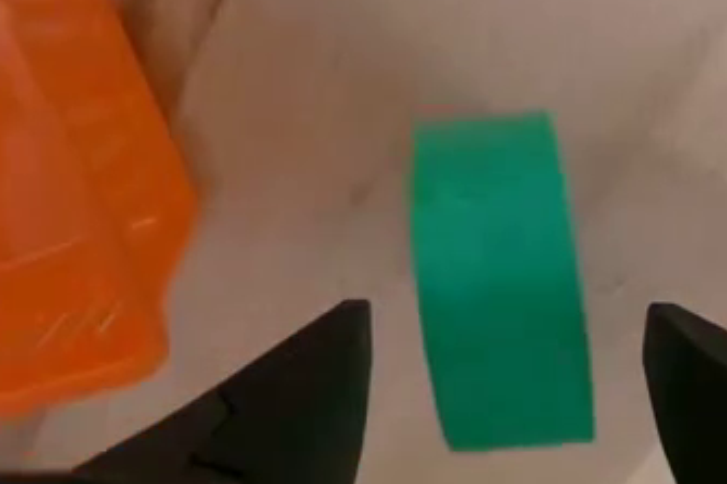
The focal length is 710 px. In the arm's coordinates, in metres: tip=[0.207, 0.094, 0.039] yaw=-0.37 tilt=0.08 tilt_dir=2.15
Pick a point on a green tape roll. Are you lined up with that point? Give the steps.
Green tape roll: pixel (500, 278)
Going straight down, the gripper lands at: (517, 336)
Offset right in the image ≈ -0.003 m
Offset up in the image ≈ 0.012 m
Image right, in the arm's axes = (cos(yaw), sin(yaw)) = (cos(-0.37), sin(-0.37)) = (0.932, -0.362)
Image up, in the arm's axes = (-sin(yaw), cos(yaw)) = (0.362, 0.932)
Move = offset right × image right + offset up × image up = -0.003 × (0.932, -0.362) + 0.012 × (0.362, 0.932) = (0.002, 0.012) m
New position = tip + move = (0.207, 0.094) + (0.002, 0.012) = (0.209, 0.106) m
Distance to move = √(0.002² + 0.012²) = 0.012 m
Lined up (within 0.02 m)? 0.012 < 0.02, so yes
